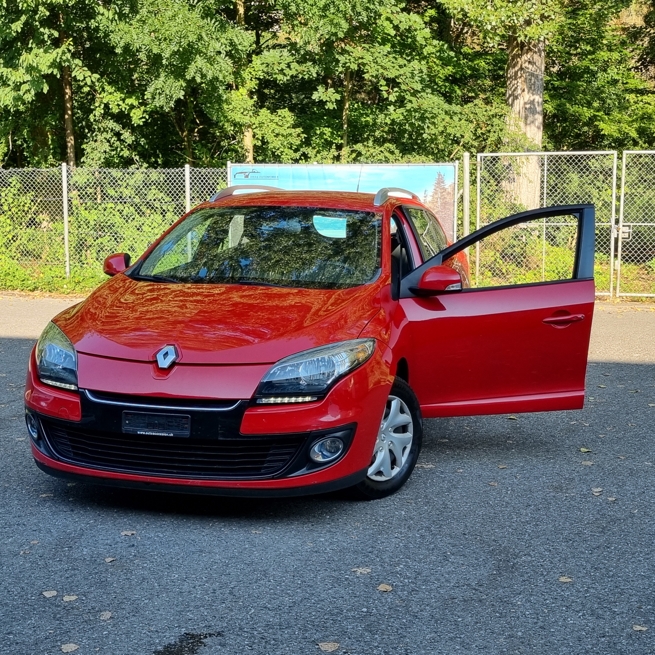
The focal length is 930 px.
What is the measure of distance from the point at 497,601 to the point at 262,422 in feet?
4.49

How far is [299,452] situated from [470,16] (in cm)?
1598

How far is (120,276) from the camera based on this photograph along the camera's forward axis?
234 inches

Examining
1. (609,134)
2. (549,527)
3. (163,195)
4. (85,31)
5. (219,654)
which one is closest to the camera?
(219,654)

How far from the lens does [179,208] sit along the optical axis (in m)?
16.3

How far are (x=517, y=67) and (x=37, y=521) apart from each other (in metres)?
16.8

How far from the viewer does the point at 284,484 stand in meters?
4.62

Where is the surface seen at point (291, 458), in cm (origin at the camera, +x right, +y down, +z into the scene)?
(-18, 65, 461)

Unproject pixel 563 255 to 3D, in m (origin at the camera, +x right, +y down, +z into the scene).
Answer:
(3.91, -1.20, 15.41)

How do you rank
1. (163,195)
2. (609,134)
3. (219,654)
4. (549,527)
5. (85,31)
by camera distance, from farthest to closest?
(609,134) > (85,31) > (163,195) > (549,527) > (219,654)

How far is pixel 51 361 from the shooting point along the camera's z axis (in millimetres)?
4898

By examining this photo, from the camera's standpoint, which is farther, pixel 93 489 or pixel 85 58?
pixel 85 58

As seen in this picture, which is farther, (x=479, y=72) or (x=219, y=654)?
(x=479, y=72)

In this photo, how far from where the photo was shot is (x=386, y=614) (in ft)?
12.3

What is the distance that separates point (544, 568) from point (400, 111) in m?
17.0

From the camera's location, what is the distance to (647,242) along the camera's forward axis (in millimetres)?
17000

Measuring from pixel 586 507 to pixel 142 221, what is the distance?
12415mm

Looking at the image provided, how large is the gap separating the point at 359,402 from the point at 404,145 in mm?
16894

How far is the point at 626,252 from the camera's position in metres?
17.1

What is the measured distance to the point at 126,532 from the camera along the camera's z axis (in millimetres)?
4633

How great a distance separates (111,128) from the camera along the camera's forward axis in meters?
21.5

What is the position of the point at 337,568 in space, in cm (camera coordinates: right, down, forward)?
(4, 109, 423)

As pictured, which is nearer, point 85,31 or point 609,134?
point 85,31
